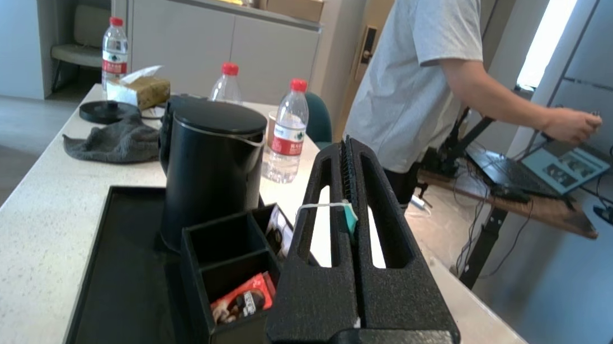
is the camera less than 0.48 metres away from pixel x=590, y=200
1) No
2) Yes
1
Checking: how far is pixel x=523, y=220 from my camera right now?
1) 1.47 metres
2) 0.67 metres
1
Does pixel x=13, y=44 lie farther from the camera than pixel x=408, y=314?
1) No
2) Yes
2
For pixel x=25, y=48 and pixel x=419, y=206, whose distance to the camera is larger?
1) pixel x=419, y=206
2) pixel x=25, y=48
2
I want to know how far pixel x=408, y=314 is from pixel x=419, y=206.
1) 2.70 metres
2) 1.51 metres
1
How far away from the viewer does pixel x=603, y=108 sit?
1) 1.28 metres
2) 0.30 metres
3) 0.62 metres
1
Can you measure pixel x=603, y=108 to pixel x=25, y=48?
1) 3.97 metres
2) 6.79 metres
1
